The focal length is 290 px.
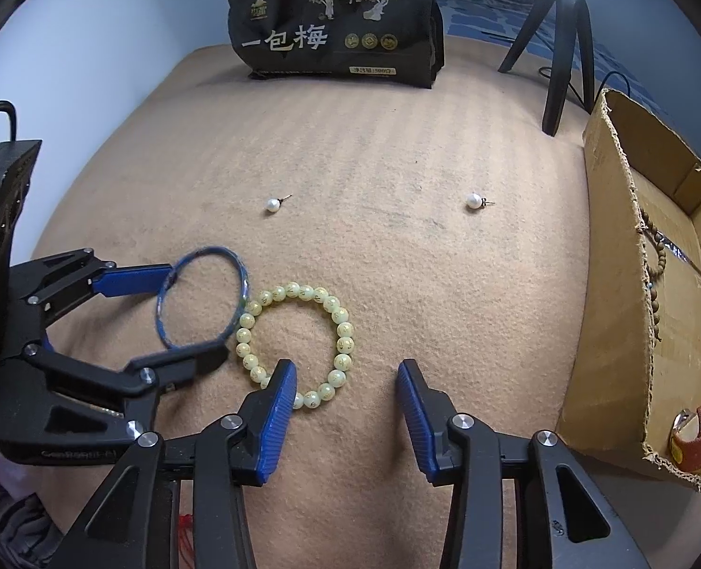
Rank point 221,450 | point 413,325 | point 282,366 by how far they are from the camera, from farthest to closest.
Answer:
point 413,325 > point 282,366 > point 221,450

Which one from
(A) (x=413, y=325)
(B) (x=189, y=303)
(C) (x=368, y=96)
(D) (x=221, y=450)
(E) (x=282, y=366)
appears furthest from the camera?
(C) (x=368, y=96)

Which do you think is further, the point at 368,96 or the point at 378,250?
the point at 368,96

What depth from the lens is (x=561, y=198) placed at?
15.3 centimetres

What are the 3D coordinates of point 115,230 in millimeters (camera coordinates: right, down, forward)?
(-213, -51, 197)

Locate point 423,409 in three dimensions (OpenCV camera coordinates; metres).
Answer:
(0.022, 0.038, 0.081)

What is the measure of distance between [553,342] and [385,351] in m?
0.086

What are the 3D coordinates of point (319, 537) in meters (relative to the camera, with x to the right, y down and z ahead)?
(-0.014, 0.115, 0.094)

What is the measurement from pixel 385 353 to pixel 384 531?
0.279 feet

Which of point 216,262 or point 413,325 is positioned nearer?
point 413,325

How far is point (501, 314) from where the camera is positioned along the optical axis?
0.418 feet

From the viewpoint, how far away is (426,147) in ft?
0.598

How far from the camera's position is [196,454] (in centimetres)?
5.9

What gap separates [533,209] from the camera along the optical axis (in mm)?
151

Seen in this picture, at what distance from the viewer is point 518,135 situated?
0.184 m

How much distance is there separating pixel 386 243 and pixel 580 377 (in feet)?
0.397

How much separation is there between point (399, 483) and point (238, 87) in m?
0.401

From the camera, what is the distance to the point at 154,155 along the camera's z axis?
237 millimetres

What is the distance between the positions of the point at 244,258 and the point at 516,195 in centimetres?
17.2

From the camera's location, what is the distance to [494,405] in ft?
0.363

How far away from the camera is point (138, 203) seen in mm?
206

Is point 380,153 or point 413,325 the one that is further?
point 380,153
